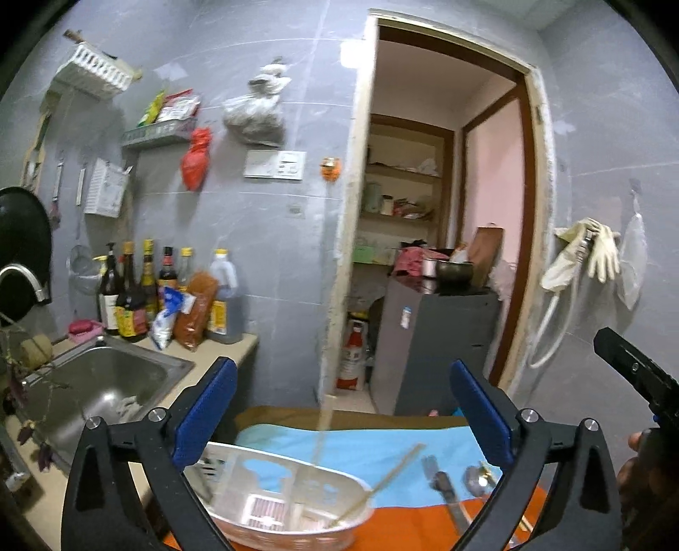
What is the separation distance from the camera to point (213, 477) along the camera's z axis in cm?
17.3

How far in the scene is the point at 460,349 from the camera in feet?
3.92

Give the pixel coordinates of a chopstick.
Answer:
[323, 424]

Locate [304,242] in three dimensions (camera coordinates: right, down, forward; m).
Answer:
(-0.104, -0.123, 0.718)

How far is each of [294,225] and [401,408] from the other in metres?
1.07

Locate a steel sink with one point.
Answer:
[102,390]

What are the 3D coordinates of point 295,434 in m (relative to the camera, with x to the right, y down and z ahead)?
(-0.073, 0.234, 0.360)

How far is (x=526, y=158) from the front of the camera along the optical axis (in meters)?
0.77

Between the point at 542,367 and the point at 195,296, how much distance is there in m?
1.25

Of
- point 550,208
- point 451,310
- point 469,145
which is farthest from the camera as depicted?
point 469,145

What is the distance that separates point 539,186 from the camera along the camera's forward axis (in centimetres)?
72.3

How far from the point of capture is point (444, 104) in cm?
169.5

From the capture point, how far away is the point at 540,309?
0.76m

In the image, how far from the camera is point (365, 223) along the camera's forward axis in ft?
6.73

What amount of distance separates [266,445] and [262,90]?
0.83m

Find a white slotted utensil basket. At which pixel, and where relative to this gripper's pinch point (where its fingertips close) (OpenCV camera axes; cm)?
(272, 500), offset (-8.0, 21.6, 8.9)

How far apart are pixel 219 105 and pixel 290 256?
57.1cm

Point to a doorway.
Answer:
(425,254)

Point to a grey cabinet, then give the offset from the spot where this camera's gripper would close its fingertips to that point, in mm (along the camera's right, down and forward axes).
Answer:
[437, 339], offset (461, 220, 1035)

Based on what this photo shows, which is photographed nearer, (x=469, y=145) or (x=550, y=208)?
(x=550, y=208)

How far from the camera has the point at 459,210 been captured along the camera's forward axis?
179.5 centimetres

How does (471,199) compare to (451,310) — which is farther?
(471,199)
